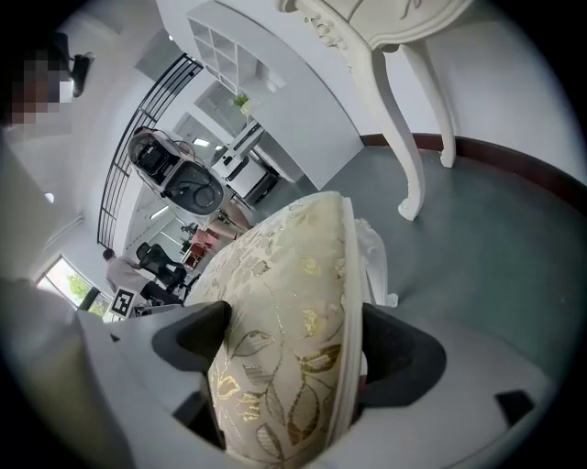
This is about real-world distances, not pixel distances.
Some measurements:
straight-line distance pixel (305, 345) to pixel (236, 179) - 105 in
distance from camera to pixel (236, 179) - 90 in
true distance pixel (371, 135) to pixel (209, 354) - 52 in
farther target (pixel (371, 135), pixel (248, 343)) - Pixel (371, 135)
pixel (209, 354) observed depth - 3 in
